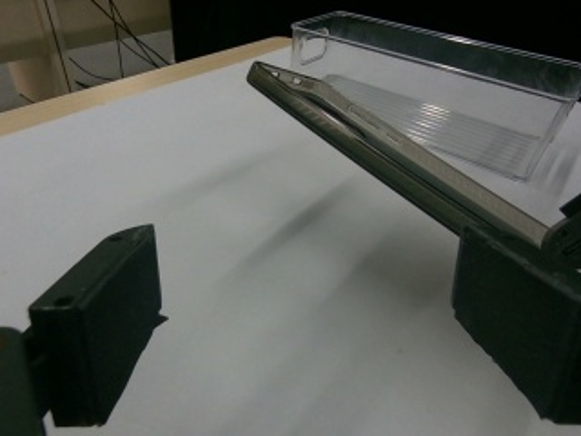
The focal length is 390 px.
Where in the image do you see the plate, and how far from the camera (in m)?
(382, 149), 0.176 m

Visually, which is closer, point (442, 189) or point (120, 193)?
point (442, 189)

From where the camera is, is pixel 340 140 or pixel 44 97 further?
pixel 44 97

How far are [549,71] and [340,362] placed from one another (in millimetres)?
324

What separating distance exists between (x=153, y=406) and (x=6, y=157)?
0.250 m

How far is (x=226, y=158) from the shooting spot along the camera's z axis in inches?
12.97

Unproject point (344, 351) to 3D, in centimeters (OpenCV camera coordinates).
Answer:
(2.7, 6.7, 19.9)

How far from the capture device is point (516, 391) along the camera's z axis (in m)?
0.192

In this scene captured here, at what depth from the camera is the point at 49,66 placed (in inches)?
59.62

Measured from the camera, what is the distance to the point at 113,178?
0.293m

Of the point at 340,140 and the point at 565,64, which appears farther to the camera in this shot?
the point at 565,64

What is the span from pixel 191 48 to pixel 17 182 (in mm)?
1456

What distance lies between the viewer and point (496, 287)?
3.33 inches

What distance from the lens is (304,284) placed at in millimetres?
231

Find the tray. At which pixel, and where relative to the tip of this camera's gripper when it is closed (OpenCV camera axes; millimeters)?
[454,100], offset (132, -105, 223)

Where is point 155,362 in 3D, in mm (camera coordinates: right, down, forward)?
(-64, 68, 183)

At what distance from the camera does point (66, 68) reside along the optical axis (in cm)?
151.3

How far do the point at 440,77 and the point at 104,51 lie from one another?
1964 mm

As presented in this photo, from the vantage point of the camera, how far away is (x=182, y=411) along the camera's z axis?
6.57 inches
